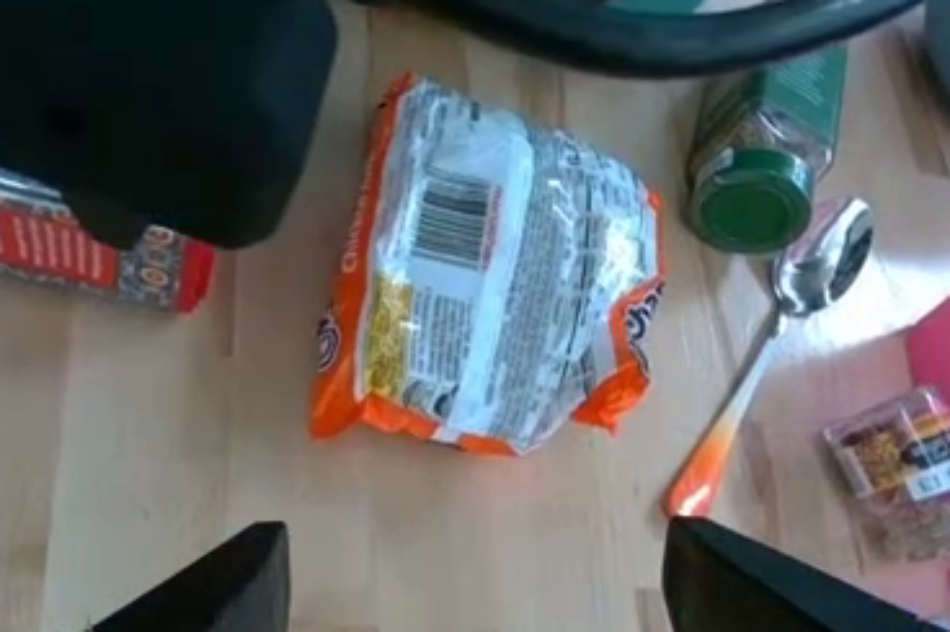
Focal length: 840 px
To guide a person at the camera from the green spice jar to the ramen packet seen at <499, 282>, do I say go left or right?
[A] right
[B] left
[B]
Once the picture is rotated 180 degrees, which would have the smaller top-origin y pixel value, the green spice jar or the ramen packet seen at <499, 282>?
[A] the green spice jar
[B] the ramen packet
[B]
Should I tell a person facing the camera to turn to their left from the green spice jar to find the ramen packet seen at <499, 282>?
[A] yes
[B] no
[B]
